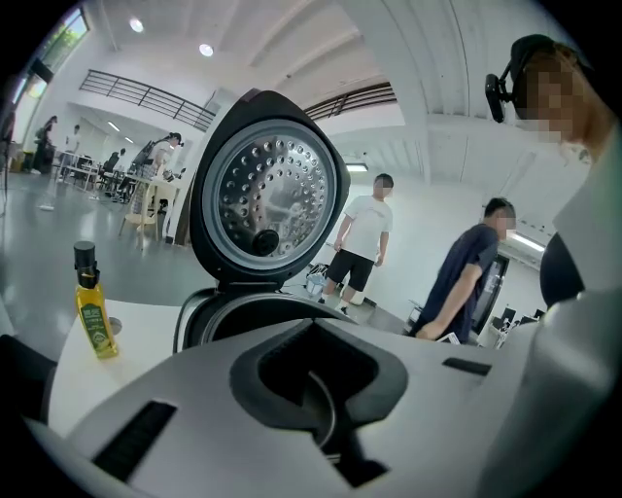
In this image, the depth of the point at x=409, y=239 is roughly 7 feet.
In this image, the depth of the point at x=304, y=254 is roughly 1 foot.
In this image, the depth of the point at x=400, y=282 is roughly 7 feet.
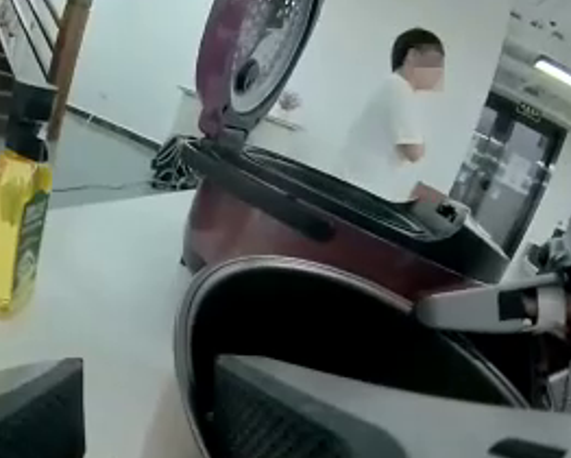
In this image, the depth of the point at x=29, y=9 is roughly 6 feet.
In this image, the depth of the point at x=83, y=195 is roughly 5 feet.
In this image, the depth of the point at x=129, y=121 is roughly 10 feet.
